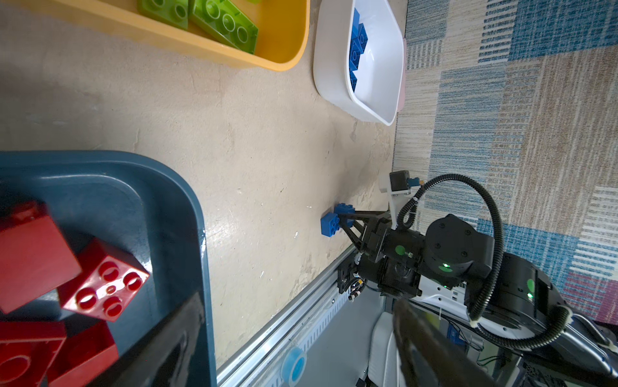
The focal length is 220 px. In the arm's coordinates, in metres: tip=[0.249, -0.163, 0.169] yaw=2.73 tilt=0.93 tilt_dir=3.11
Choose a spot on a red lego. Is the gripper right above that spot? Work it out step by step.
Red lego: pixel (97, 294)
Going straight down, the gripper lands at: (199, 251)
Offset right in the image ≈ -0.052 m
Offset up in the image ≈ -0.016 m
Image right, in the arm's axes = (cos(yaw), sin(yaw)) = (cos(2.73), sin(2.73)) = (-0.916, 0.400)
Image up, in the arm's axes = (-sin(yaw), cos(yaw)) = (-0.400, -0.916)
Move = offset right × image right + offset up × image up = -0.052 × (-0.916, 0.400) + (-0.016) × (-0.400, -0.916) = (0.054, -0.006) m
Goal = tip + move = (0.249, -0.163) + (0.054, -0.006) = (0.303, -0.169) m
Length of the move = √(0.054² + (-0.006)²) = 0.054 m
Lined up (within 0.02 m)? 0.054 ≥ 0.02, so no
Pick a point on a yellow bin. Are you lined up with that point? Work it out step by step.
Yellow bin: pixel (280, 18)
Going straight down, the gripper lands at: (199, 251)
Offset right in the image ≈ 0.107 m
Offset up in the image ≈ 0.187 m
Image right, in the arm's axes = (cos(yaw), sin(yaw)) = (cos(2.73), sin(2.73)) = (-0.916, 0.400)
Image up, in the arm's axes = (-sin(yaw), cos(yaw)) = (-0.400, -0.916)
Move = offset right × image right + offset up × image up = 0.107 × (-0.916, 0.400) + 0.187 × (-0.400, -0.916) = (-0.173, -0.128) m
Goal = tip + move = (0.249, -0.163) + (-0.173, -0.128) = (0.076, -0.291) m
Length of the move = √((-0.173)² + (-0.128)²) = 0.215 m
Lined up (within 0.02 m)? 0.215 ≥ 0.02, so no
